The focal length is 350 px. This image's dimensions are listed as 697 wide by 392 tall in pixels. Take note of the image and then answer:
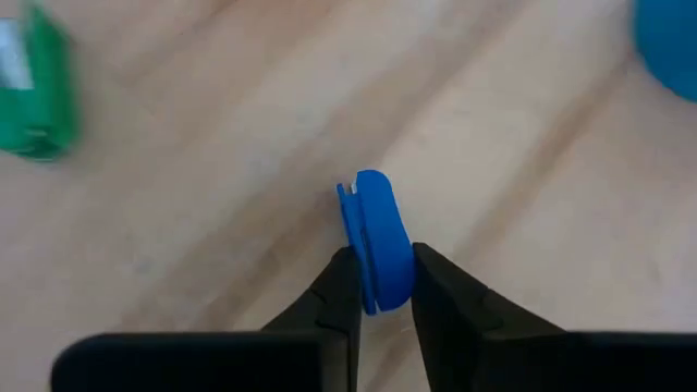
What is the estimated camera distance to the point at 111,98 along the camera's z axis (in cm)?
11.2

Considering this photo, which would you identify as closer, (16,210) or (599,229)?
(16,210)

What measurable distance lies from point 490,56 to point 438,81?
2.5 centimetres

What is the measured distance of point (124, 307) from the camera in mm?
105

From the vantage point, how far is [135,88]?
0.113 meters

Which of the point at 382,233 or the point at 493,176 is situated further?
the point at 493,176

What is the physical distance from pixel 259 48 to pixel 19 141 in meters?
0.074

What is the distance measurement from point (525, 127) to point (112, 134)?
0.144 m

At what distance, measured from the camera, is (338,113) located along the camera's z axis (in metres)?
0.123

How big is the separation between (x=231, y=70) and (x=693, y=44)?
0.534ft

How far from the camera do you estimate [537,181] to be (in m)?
0.132

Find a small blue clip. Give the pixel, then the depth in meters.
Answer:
(373, 233), 0.098 meters

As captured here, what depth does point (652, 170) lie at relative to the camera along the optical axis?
14.1cm

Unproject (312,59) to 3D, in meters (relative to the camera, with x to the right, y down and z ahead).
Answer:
(-0.012, -0.049, 0.124)

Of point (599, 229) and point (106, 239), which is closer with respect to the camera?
point (106, 239)

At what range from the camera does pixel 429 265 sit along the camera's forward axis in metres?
0.086

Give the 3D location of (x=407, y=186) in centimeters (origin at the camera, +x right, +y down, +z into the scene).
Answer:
(2.1, -0.4, 12.4)

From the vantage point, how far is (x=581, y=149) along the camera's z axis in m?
0.137
